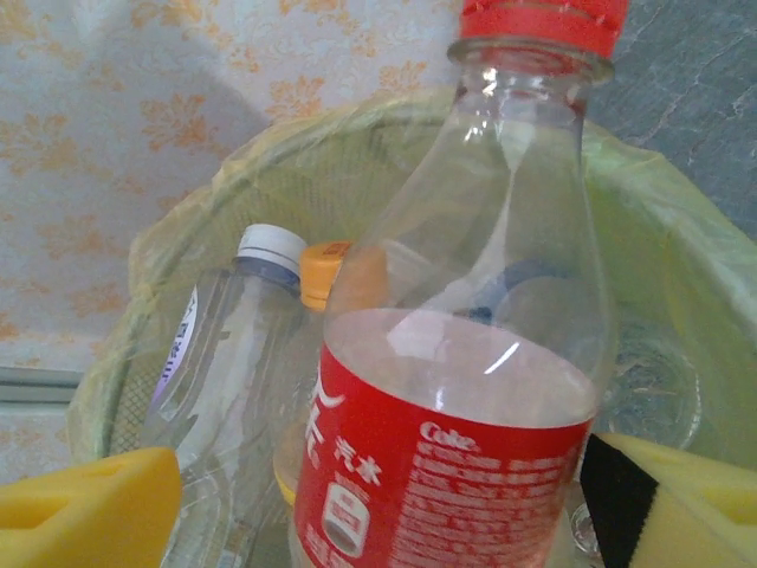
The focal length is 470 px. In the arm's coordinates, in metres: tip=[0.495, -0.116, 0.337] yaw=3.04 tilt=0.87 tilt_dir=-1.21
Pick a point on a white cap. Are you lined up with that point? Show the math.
White cap: pixel (269, 247)
Spot straight below the gripper: (378, 457)
Gap right in the image ≈ -0.085 m
Gap up in the image ≈ 0.082 m
Image right, in the arm's axes = (cos(yaw), sin(yaw)) = (cos(3.04), sin(3.04)) = (-0.995, 0.101)
Image up, in the arm's axes = (-sin(yaw), cos(yaw)) = (-0.101, -0.995)
Move = gap right × image right + gap up × image up = -0.085 × (-0.995, 0.101) + 0.082 × (-0.101, -0.995) = (0.076, -0.090) m
New position = tip + move = (0.495, -0.116) + (0.076, -0.090) = (0.571, -0.206) m
Length of the move = √(0.076² + (-0.090)²) = 0.118 m
Lined up (within 0.02 m)? 0.118 ≥ 0.02, so no
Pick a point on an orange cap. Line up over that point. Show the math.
Orange cap: pixel (322, 266)
Spot straight below the gripper: (378, 457)
Gap right in the image ≈ -0.035 m
Gap up in the image ≈ 0.055 m
Image right, in the arm's axes = (cos(yaw), sin(yaw)) = (cos(3.04), sin(3.04)) = (-0.995, 0.101)
Image up, in the arm's axes = (-sin(yaw), cos(yaw)) = (-0.101, -0.995)
Move = gap right × image right + gap up × image up = -0.035 × (-0.995, 0.101) + 0.055 × (-0.101, -0.995) = (0.029, -0.058) m
New position = tip + move = (0.495, -0.116) + (0.029, -0.058) = (0.524, -0.174) m
Length of the move = √(0.029² + (-0.058)²) = 0.065 m
Lined up to begin with (within 0.02 m)? 0.065 ≥ 0.02, so no
